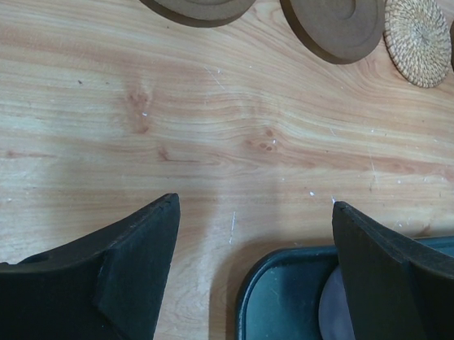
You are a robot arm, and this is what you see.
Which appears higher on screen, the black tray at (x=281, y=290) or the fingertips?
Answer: the fingertips
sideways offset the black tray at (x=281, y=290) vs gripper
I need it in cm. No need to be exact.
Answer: right: 2
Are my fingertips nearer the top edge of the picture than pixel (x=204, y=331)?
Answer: yes
